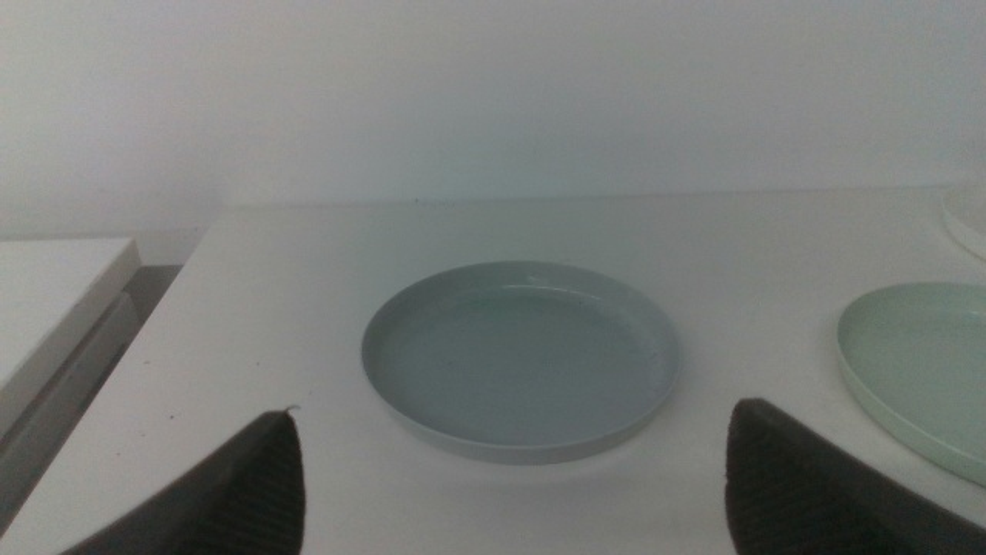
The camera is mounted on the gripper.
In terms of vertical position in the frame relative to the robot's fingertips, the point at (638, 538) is further down.
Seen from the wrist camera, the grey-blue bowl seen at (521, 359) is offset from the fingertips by 0.5 inches to the right.
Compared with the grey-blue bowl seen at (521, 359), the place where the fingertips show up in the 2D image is lower.
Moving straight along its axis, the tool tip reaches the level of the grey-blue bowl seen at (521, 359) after 10.7 inches.
